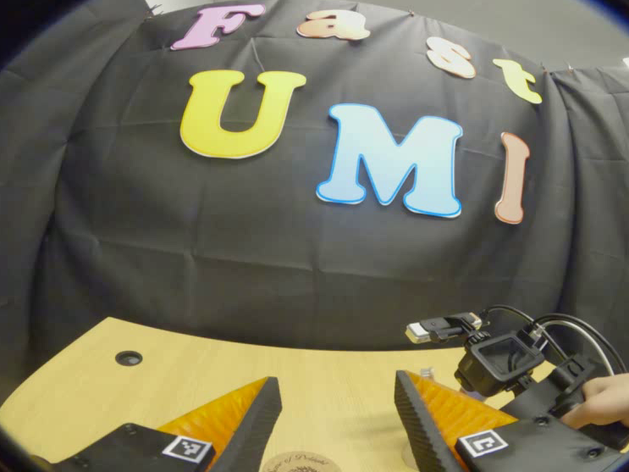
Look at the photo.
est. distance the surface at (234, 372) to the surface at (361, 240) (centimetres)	50
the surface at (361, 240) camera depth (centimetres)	74
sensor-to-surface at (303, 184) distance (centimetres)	73
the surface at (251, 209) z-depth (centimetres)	72
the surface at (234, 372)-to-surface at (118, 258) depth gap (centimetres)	20
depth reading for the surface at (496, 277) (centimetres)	77
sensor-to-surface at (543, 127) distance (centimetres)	79
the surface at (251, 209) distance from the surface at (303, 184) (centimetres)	16
